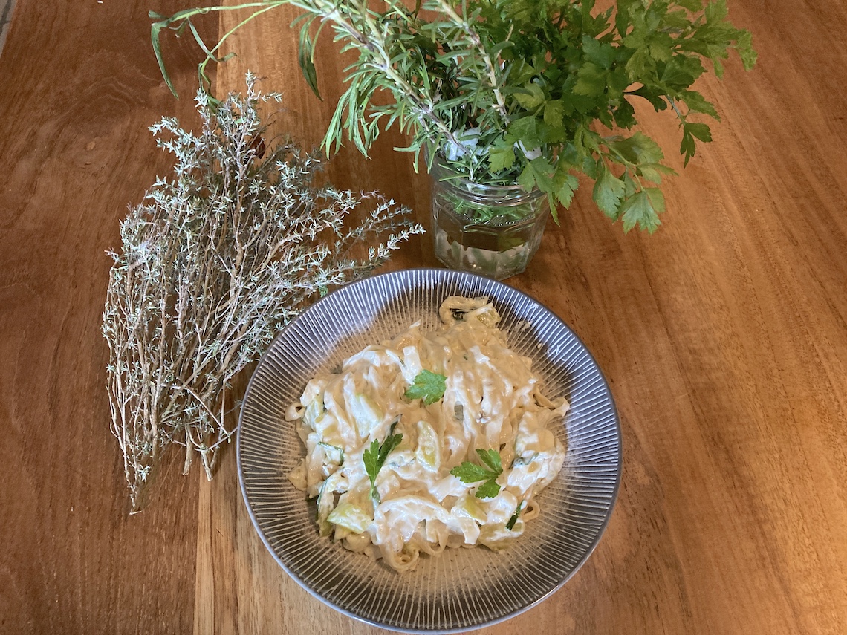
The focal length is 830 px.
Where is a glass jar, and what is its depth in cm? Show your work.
Pixel: (488, 235)
Opposite edges: (432, 200), (537, 247)
Size in the image = sqrt((537 - 432)^2 + (247 - 200)^2) = 115 px
True size ≈ 7.9 cm
Depth = focal length * true size / size in the image = 830 * 7.9 / 115 = 57.0 cm
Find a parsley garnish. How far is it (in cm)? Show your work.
Pixel: (380, 457)
Opposite edges: (371, 497), (394, 422)
Size in the image = sqrt((394 - 371)^2 + (497 - 422)^2) = 78 px
True size ≈ 4.7 cm
Depth = focal length * true size / size in the image = 830 * 4.7 / 78 = 50.0 cm
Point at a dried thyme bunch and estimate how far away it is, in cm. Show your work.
Pixel: (221, 275)
Opposite edges: (129, 499), (296, 146)
Size in the image = sqrt((296 - 129)^2 + (499 - 146)^2) = 391 px
True size ≈ 26.6 cm
Depth = focal length * true size / size in the image = 830 * 26.6 / 391 = 56.5 cm
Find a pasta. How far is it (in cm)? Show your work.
Pixel: (429, 441)
Opposite edges: (316, 505), (538, 380)
Size in the image = sqrt((538 - 316)^2 + (505 - 380)^2) = 255 px
True size ≈ 15.9 cm
Depth = focal length * true size / size in the image = 830 * 15.9 / 255 = 51.8 cm
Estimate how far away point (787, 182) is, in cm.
65.4
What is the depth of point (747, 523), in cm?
53.3
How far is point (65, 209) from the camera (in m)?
0.635
